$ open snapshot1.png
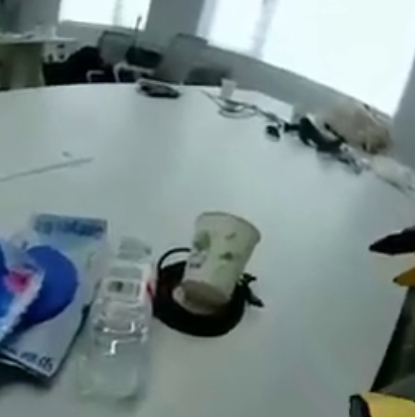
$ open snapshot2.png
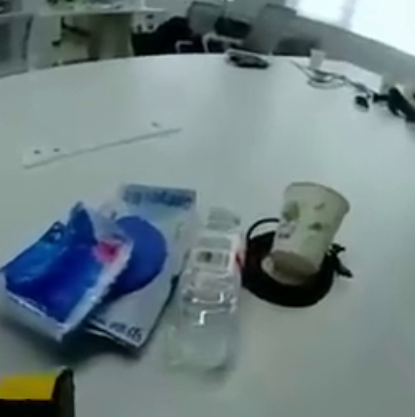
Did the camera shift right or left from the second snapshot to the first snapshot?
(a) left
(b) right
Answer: b
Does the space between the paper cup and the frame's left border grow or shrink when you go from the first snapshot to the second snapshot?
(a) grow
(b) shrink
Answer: a
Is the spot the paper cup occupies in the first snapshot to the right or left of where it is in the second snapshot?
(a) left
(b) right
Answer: a
